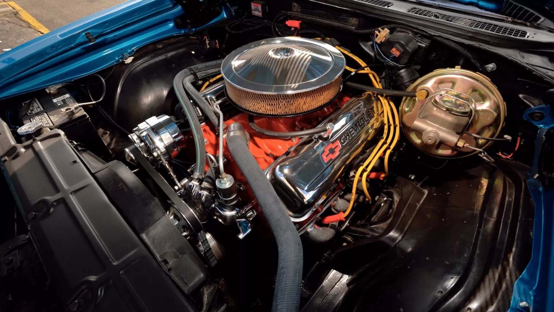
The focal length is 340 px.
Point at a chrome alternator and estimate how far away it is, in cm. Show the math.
Position in the image: (159, 142)
Edge pixels: (147, 119), (182, 187)
Size in pixels = √((182 - 147)² + (187 - 119)²) = 76 px
Actual size ≈ 20.8 cm
Distance from the camera = focal length × actual size / size in pixels = 340 × 20.8 / 76 = 93.1 cm
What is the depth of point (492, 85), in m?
0.937
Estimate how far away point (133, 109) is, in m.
1.196
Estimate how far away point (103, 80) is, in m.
1.172
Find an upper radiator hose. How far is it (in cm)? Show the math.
Position in the image: (275, 224)
Edge pixels: (237, 122), (298, 306)
Size in pixels = √((298 - 237)² + (306 - 122)²) = 194 px
Actual size ≈ 40.6 cm
Distance from the camera = focal length × actual size / size in pixels = 340 × 40.6 / 194 = 71.2 cm
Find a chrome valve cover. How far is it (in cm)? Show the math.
Position in the image: (324, 155)
Edge pixels: (283, 200), (373, 105)
Size in pixels = √((373 - 283)² + (200 - 105)²) = 131 px
Actual size ≈ 34.4 cm
Distance from the camera = focal length × actual size / size in pixels = 340 × 34.4 / 131 = 89.3 cm
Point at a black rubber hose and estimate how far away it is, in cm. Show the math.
Position in the image: (192, 113)
Edge pixels: (190, 66), (199, 177)
Size in pixels = √((199 - 190)² + (177 - 66)²) = 111 px
Actual size ≈ 31.0 cm
Distance from the camera = focal length × actual size / size in pixels = 340 × 31.0 / 111 = 95.0 cm
